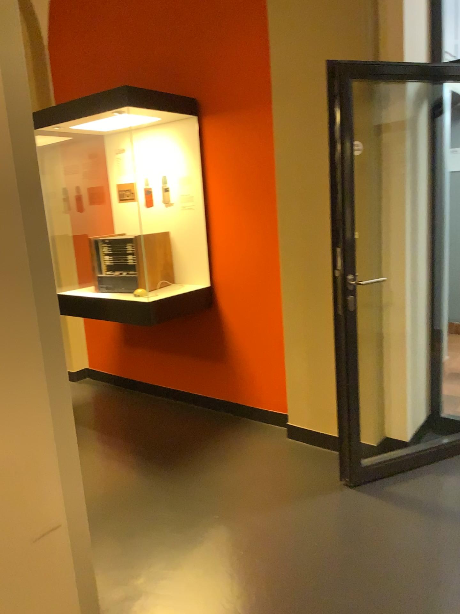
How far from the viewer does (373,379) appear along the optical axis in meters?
2.76

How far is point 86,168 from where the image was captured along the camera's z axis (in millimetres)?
4047

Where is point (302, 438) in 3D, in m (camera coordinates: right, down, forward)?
(0.44, 0.83, 3.06)

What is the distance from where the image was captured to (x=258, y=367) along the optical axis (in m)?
3.34

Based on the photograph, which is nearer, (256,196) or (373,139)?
(373,139)

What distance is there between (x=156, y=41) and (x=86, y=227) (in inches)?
60.5

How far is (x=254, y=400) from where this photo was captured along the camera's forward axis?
3436 mm

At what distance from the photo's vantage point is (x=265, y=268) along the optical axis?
10.3ft

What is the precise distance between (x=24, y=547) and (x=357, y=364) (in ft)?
6.06

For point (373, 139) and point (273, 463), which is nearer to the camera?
point (373, 139)

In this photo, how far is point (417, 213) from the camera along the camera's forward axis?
8.96 feet

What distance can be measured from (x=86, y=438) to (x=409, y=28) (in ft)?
9.65

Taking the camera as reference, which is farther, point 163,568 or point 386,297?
point 386,297

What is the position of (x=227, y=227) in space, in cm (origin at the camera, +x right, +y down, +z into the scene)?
(-1, -47, 328)

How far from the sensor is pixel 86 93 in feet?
12.5

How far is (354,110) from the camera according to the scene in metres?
2.48

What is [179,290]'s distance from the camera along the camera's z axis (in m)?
3.21

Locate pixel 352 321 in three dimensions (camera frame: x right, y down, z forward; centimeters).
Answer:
(59, 10, 244)

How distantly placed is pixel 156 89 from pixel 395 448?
266cm

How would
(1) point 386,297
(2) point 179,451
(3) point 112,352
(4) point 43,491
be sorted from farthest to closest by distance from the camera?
(3) point 112,352
(2) point 179,451
(1) point 386,297
(4) point 43,491

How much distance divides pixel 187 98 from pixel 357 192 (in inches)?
52.1

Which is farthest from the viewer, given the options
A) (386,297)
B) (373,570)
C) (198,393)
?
(198,393)

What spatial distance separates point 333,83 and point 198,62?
1234 mm
